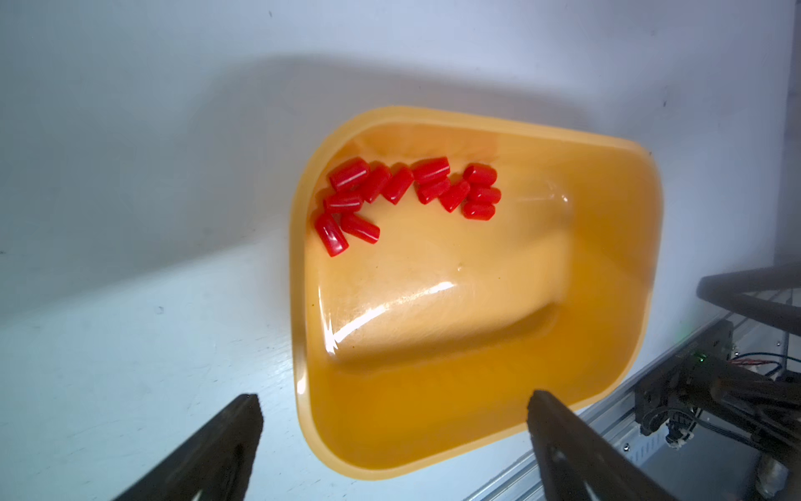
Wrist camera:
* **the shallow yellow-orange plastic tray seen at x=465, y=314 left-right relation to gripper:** right
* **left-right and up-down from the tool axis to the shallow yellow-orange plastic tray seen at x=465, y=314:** right 5.4cm, then down 5.5cm
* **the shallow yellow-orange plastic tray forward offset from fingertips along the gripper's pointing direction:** 11.2cm
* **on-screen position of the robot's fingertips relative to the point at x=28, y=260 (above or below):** below
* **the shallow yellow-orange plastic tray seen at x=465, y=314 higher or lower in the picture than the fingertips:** higher
